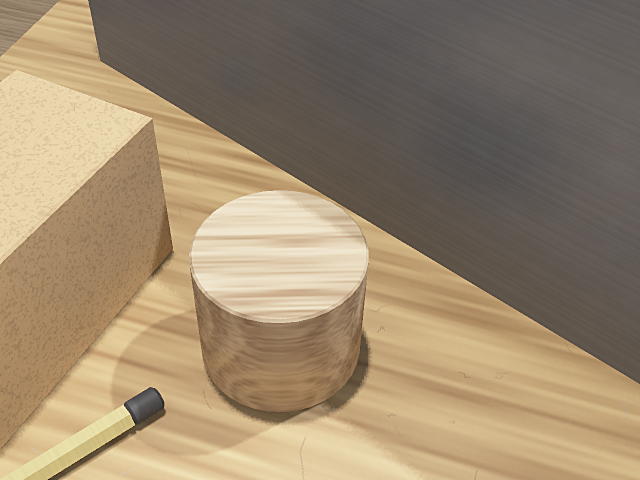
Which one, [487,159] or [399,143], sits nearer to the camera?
[487,159]

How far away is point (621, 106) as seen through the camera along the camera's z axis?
200mm

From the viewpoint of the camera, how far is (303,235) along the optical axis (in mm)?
228

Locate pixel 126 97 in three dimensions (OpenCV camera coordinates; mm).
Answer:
(-80, -59, 340)

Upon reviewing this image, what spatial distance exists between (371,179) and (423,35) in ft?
0.208

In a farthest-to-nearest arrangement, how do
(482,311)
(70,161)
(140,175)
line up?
(482,311)
(140,175)
(70,161)

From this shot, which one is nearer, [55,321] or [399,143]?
[55,321]

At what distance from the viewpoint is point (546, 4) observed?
0.648ft

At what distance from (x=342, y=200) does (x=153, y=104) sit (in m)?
0.096

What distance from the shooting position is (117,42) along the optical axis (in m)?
0.339

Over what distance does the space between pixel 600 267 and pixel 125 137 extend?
0.459 feet

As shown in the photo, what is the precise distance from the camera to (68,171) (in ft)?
0.729

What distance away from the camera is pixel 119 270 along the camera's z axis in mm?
253

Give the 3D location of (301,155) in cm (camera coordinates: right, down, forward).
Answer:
(-0.7, -3.1, 29.8)

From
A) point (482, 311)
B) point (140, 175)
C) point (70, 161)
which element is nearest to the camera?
point (70, 161)

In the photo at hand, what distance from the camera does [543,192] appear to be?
23.1cm

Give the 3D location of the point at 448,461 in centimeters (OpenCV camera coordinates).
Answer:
(3.6, 6.2, 22.9)

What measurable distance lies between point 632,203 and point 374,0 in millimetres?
90

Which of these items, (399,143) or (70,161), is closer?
(70,161)

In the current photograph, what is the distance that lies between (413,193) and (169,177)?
0.096 metres

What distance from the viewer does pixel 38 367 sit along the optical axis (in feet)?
0.758

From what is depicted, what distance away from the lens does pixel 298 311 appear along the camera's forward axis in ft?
0.687

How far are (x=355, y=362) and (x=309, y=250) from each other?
4.3cm
